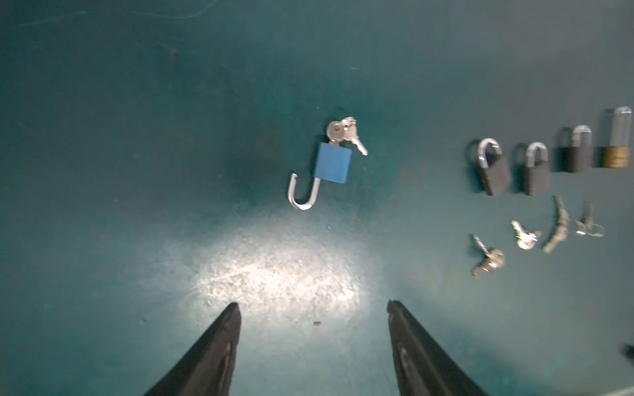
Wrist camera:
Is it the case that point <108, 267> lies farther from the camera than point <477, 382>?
no

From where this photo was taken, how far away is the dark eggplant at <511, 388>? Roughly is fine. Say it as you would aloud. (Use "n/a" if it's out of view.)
n/a

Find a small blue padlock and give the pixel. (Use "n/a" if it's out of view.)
<332, 167>

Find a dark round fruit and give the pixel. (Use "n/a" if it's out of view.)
n/a

